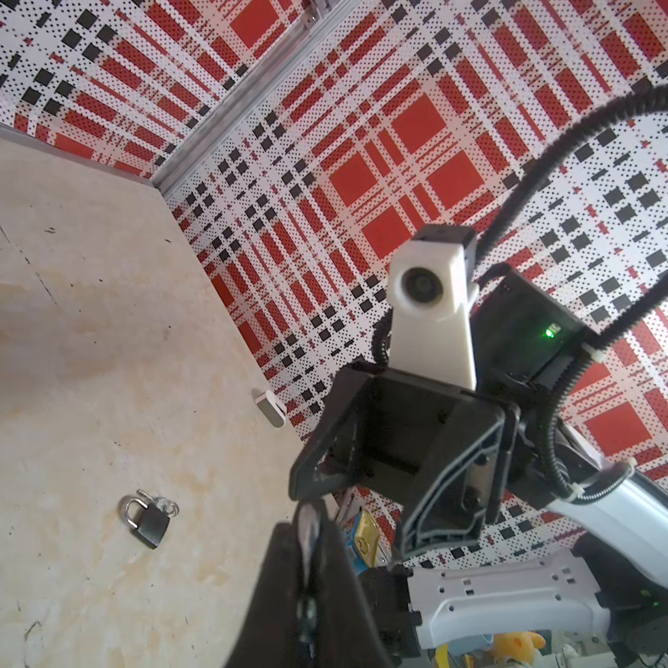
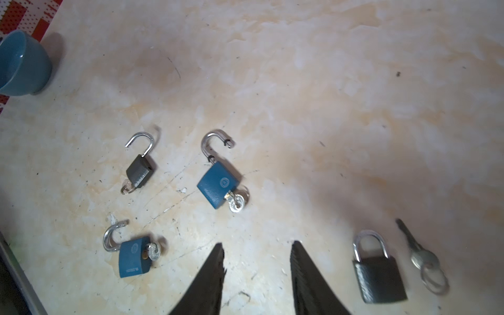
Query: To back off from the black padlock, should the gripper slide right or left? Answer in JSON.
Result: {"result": "left"}
